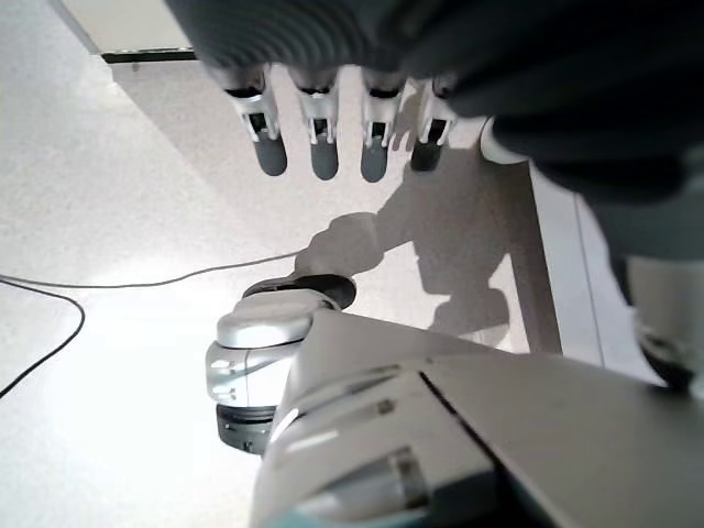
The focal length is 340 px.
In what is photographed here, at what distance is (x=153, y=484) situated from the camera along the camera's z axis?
554 millimetres

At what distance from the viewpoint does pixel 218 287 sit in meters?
0.60

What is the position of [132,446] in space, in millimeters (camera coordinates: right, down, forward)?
(-348, 252, 554)

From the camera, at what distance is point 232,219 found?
0.62 m

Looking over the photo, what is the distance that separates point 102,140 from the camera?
0.58 meters

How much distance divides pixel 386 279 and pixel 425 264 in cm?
8.9

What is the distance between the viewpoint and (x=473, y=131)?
0.74m

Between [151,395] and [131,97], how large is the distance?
1.686 ft

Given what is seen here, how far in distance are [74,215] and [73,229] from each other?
0.079 feet

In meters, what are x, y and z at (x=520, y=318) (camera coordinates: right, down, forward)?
(0.372, 0.058, 0.726)

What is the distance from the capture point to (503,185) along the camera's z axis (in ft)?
2.44

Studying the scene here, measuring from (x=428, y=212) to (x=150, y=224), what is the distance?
0.52 meters

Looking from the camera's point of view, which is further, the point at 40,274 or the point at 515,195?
the point at 515,195

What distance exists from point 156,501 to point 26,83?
2.359 feet

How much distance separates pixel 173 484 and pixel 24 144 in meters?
0.60

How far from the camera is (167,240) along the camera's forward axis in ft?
1.94

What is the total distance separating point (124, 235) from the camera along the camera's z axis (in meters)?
0.57

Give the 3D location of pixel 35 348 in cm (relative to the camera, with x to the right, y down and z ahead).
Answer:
(-48.9, 9.0, 53.6)

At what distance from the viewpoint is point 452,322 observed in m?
0.69
